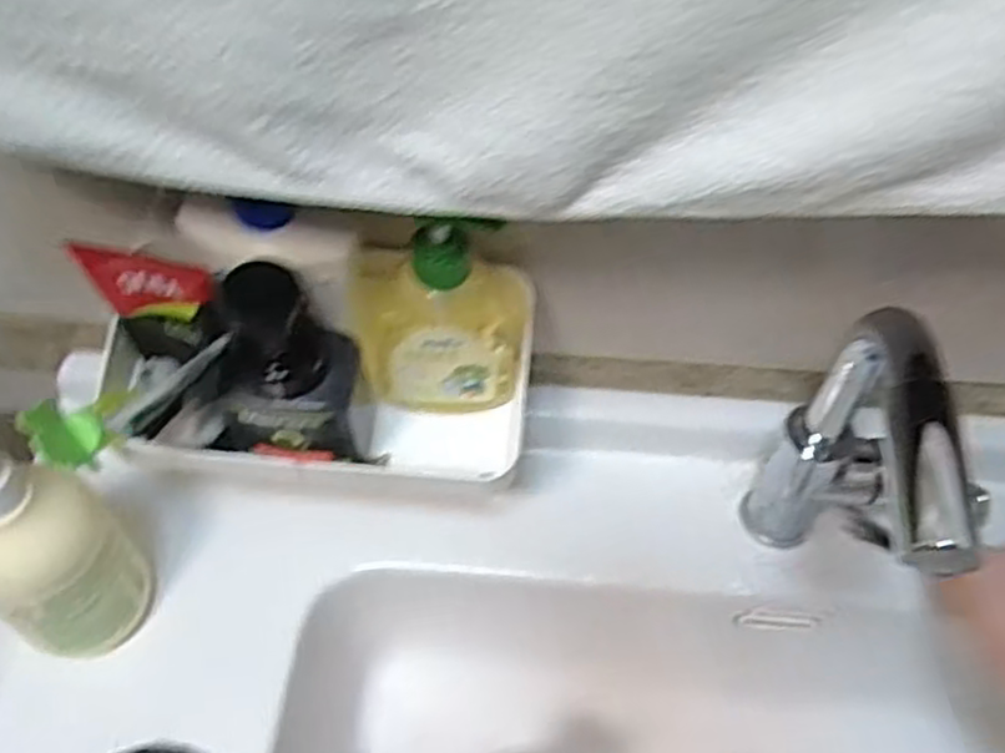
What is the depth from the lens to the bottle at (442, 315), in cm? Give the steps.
Opposite edges: (442, 219), (442, 413)
Real size across the view ≈ 11.0 cm
Size in pixels = 413 − 219 = 194 px
Focal length ≈ 900 px
Depth = focal length × real size ÷ size in pixels = 900 × 11.0 ÷ 194 = 51.0 cm
